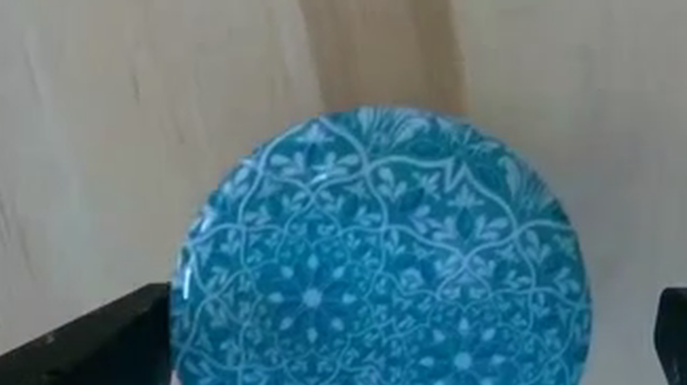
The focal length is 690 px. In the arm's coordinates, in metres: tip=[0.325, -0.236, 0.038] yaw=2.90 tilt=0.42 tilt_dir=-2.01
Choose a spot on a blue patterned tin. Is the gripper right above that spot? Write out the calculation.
Blue patterned tin: at (385, 316)
Going straight down, the gripper lands at: (421, 331)
Gap right in the image ≈ -0.007 m
Gap up in the image ≈ 0.004 m
Image right, in the arm's axes = (cos(yaw), sin(yaw)) = (cos(2.90), sin(2.90)) = (-0.971, 0.239)
Image up, in the arm's axes = (-sin(yaw), cos(yaw)) = (-0.239, -0.971)
Move = gap right · image right + gap up · image up = -0.007 · (-0.971, 0.239) + 0.004 · (-0.239, -0.971) = (0.006, -0.006) m
New position = tip + move = (0.325, -0.236) + (0.006, -0.006) = (0.331, -0.242) m
Length of the move = √(0.006² + (-0.006)²) = 0.008 m
Lined up (within 0.02 m)? 0.008 < 0.02, so yes
